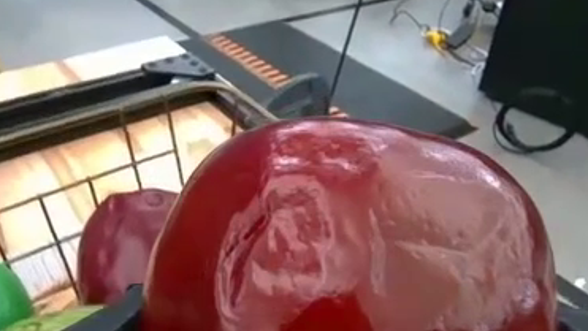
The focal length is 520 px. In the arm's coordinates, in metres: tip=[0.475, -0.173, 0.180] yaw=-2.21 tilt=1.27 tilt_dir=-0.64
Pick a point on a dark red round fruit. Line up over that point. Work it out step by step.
Dark red round fruit: pixel (349, 301)
Where the gripper would land: (339, 304)
Offset right in the picture ~ -0.003 m
Offset up in the picture ~ -0.028 m
Picture right, in the arm's axes = (cos(yaw), sin(yaw)) = (cos(-2.21), sin(-2.21)) = (-0.597, -0.803)
Picture up, in the arm's axes = (-sin(yaw), cos(yaw)) = (0.803, -0.597)
Move = offset right * picture right + offset up * picture up = -0.003 * (-0.597, -0.803) + (-0.028) * (0.803, -0.597) = (-0.021, 0.019) m
Target = tip + move = (0.475, -0.173) + (-0.021, 0.019) = (0.454, -0.154) m
Length of the move = sqrt((-0.021)**2 + 0.019**2) = 0.028 m
Lined up already (within 0.02 m)? 0.028 >= 0.02, so no
